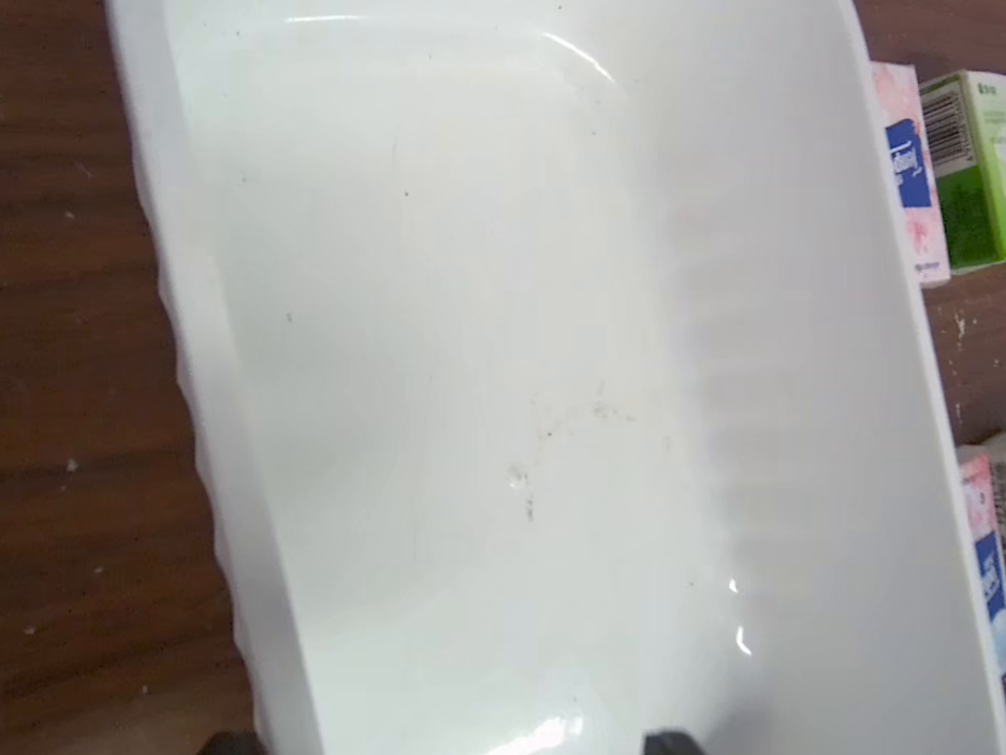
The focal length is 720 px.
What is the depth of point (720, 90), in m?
0.193
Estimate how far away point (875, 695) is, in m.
0.182
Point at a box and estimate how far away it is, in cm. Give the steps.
Position in the image: (974, 104)
Opposite edges: (966, 72), (1002, 261)
Apparent size = √((1002 - 966)² + (261 - 72)²) = 192 px
True size ≈ 7.4 cm
Depth = focal length · true size / apparent size = 720 · 7.4 / 192 = 27.8 cm
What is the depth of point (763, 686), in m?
0.207
